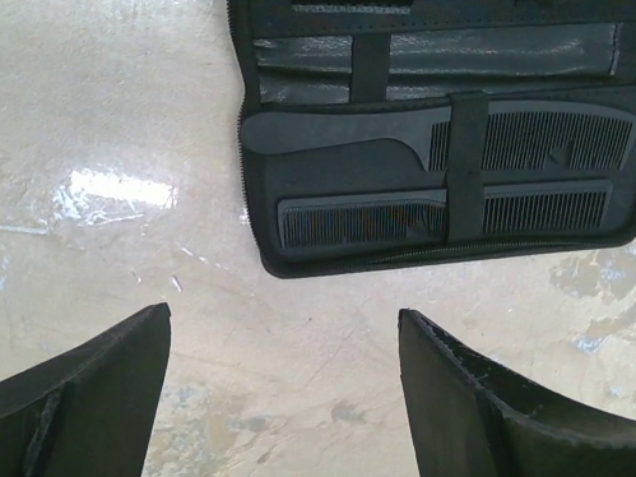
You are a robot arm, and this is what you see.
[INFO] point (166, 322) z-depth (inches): 5.6
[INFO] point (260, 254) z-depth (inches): 10.4
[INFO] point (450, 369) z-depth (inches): 3.8
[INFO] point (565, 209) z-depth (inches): 10.8
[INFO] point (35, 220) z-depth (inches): 9.7
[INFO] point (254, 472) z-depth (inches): 12.6
